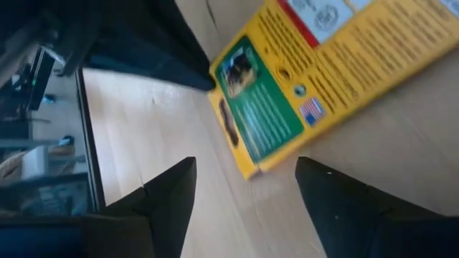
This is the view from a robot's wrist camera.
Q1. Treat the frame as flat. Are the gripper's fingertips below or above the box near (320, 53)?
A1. below

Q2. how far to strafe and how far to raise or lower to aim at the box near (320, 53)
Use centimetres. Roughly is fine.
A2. 3 centimetres right, then 5 centimetres up

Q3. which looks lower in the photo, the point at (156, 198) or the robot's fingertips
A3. the point at (156, 198)

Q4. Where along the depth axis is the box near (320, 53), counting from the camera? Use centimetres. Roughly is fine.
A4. 10 centimetres

